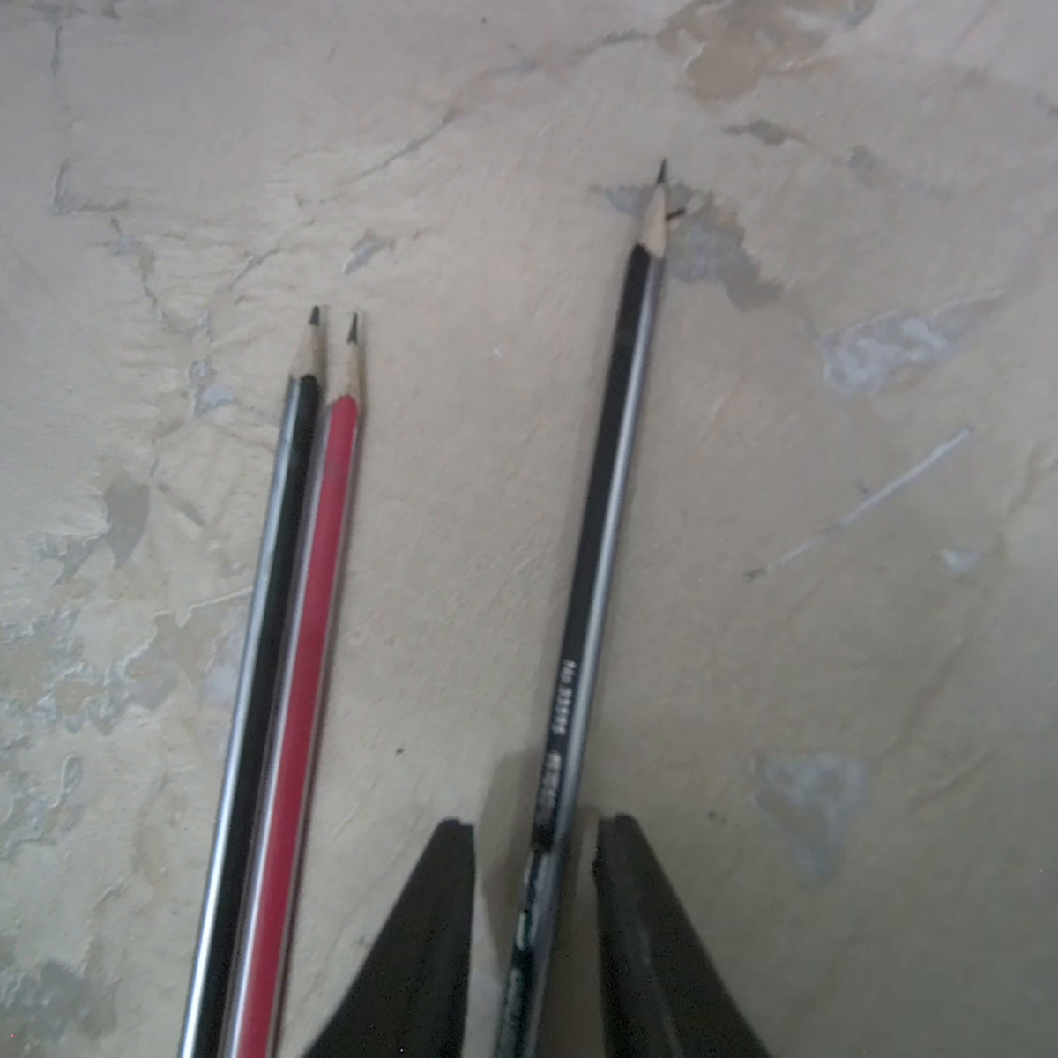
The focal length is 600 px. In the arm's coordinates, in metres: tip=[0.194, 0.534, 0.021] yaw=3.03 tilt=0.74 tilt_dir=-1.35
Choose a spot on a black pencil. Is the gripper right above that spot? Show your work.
Black pencil: pixel (271, 686)
Spot straight below the gripper: (547, 856)
Offset right in the image ≈ -0.057 m
Offset up in the image ≈ 0.025 m
Image right, in the arm's axes = (cos(yaw), sin(yaw)) = (cos(3.03), sin(3.03)) = (-0.994, 0.111)
Image up, in the arm's axes = (-sin(yaw), cos(yaw)) = (-0.111, -0.994)
Move = offset right × image right + offset up × image up = -0.057 × (-0.994, 0.111) + 0.025 × (-0.111, -0.994) = (0.054, -0.031) m
New position = tip + move = (0.194, 0.534) + (0.054, -0.031) = (0.248, 0.503) m
Length of the move = √(0.054² + (-0.031)²) = 0.062 m
Lined up (within 0.02 m)? 0.062 ≥ 0.02, so no
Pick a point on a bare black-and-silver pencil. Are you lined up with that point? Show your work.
Bare black-and-silver pencil: pixel (601, 549)
Spot straight below the gripper: (547, 856)
Offset right in the image ≈ 0.011 m
Offset up in the image ≈ 0.048 m
Image right, in the arm's axes = (cos(yaw), sin(yaw)) = (cos(3.03), sin(3.03)) = (-0.994, 0.111)
Image up, in the arm's axes = (-sin(yaw), cos(yaw)) = (-0.111, -0.994)
Move = offset right × image right + offset up × image up = 0.011 × (-0.994, 0.111) + 0.048 × (-0.111, -0.994) = (-0.016, -0.046) m
New position = tip + move = (0.194, 0.534) + (-0.016, -0.046) = (0.178, 0.488) m
Length of the move = √((-0.016)² + (-0.046)²) = 0.049 m
Lined up (within 0.02 m)? 0.049 ≥ 0.02, so no
